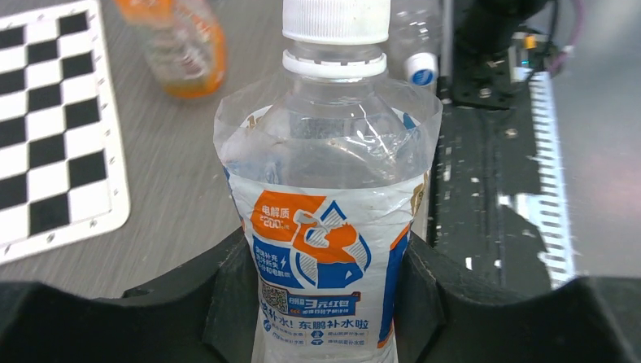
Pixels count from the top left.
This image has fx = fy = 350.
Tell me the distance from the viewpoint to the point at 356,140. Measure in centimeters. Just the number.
9.3

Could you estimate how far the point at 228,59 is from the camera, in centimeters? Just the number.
42.8

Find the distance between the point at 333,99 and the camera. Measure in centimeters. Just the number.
9.6

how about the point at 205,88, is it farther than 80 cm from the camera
no

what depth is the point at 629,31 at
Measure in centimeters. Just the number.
44.9

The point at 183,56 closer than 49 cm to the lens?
yes

